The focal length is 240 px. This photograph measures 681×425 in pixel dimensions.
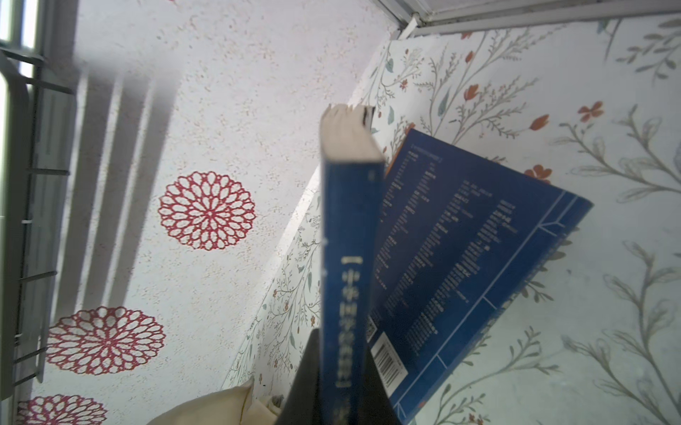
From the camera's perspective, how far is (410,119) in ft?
0.966

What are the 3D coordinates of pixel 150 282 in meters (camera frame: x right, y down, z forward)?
(-0.396, 0.147, 0.503)

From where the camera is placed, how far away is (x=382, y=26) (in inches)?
16.59

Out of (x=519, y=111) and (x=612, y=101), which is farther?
(x=519, y=111)

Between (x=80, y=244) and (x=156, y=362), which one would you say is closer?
(x=80, y=244)

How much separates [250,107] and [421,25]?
30.3 cm

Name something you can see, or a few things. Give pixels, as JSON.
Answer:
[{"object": "blue book", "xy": [350, 239]}]

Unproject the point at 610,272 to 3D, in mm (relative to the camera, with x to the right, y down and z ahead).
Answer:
(146, 32, 127)

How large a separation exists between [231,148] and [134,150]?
0.145 metres

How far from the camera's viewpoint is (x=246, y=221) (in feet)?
1.677

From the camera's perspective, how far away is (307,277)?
0.413m

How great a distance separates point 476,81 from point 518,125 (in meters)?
0.069

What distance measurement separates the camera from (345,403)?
6.6cm

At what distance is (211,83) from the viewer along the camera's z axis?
38.1 centimetres

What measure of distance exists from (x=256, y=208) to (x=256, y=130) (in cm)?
15.1

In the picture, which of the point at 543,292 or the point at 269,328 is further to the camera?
the point at 269,328

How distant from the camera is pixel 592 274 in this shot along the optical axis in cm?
13.2

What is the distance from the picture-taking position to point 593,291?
13.1 cm
